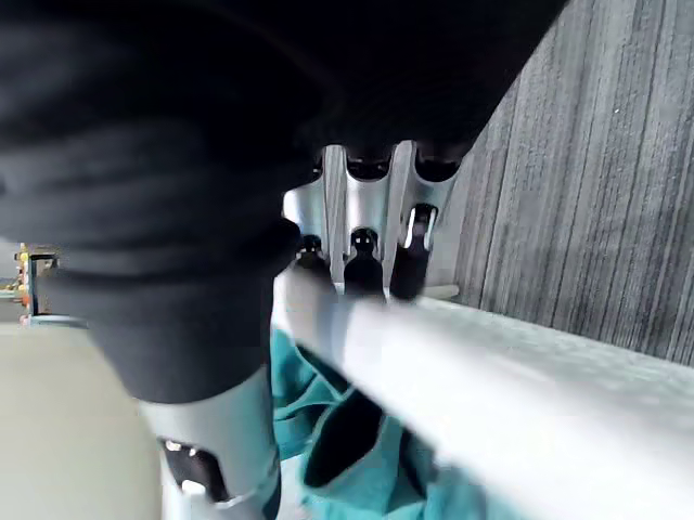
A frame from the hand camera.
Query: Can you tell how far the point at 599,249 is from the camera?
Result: 19 in
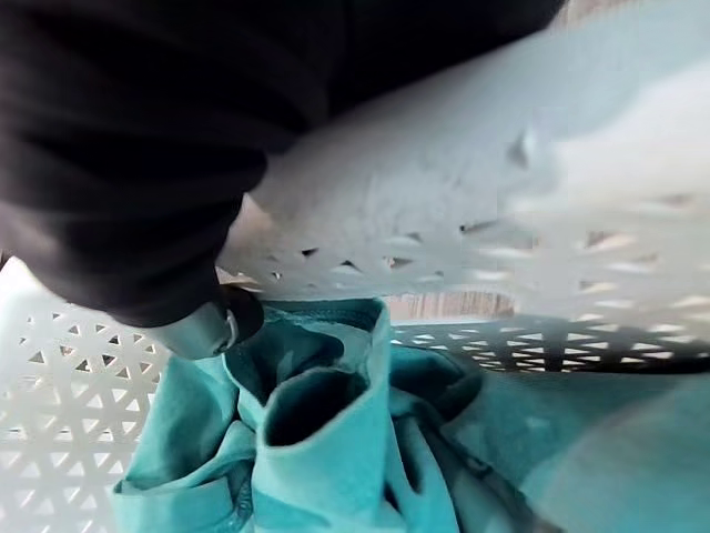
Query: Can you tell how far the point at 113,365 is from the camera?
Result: 7 in
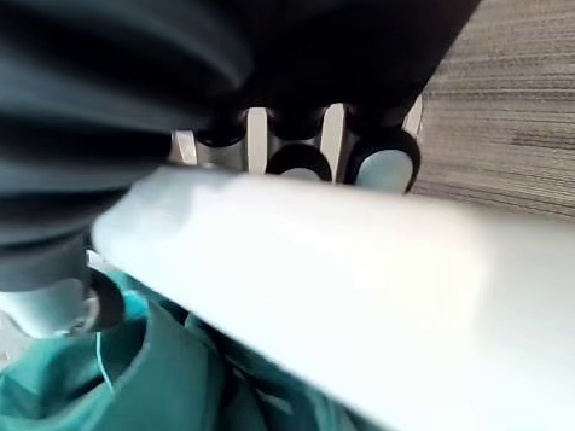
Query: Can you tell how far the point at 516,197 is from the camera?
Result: 22 in
